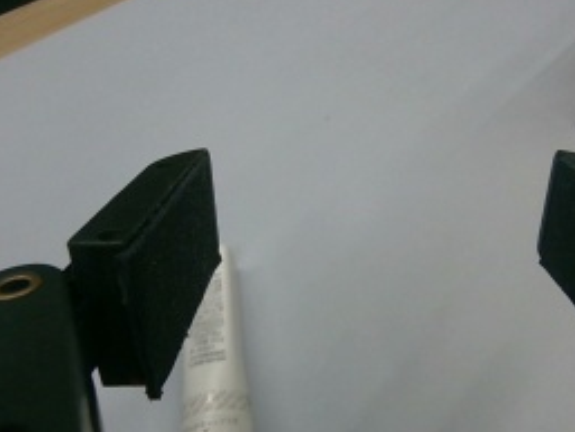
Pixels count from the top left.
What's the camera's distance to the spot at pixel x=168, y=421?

About 19.2 centimeters

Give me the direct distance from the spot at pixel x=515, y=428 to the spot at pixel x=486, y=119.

About 16.4 centimeters

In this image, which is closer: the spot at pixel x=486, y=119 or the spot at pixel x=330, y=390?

The spot at pixel x=330, y=390

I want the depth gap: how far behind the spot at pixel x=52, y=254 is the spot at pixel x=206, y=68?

About 7.5 centimeters

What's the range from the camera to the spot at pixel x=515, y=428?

About 16.9 centimeters

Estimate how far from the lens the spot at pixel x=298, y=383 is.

About 19.3 centimeters

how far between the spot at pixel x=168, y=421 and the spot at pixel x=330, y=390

About 6.2 centimeters

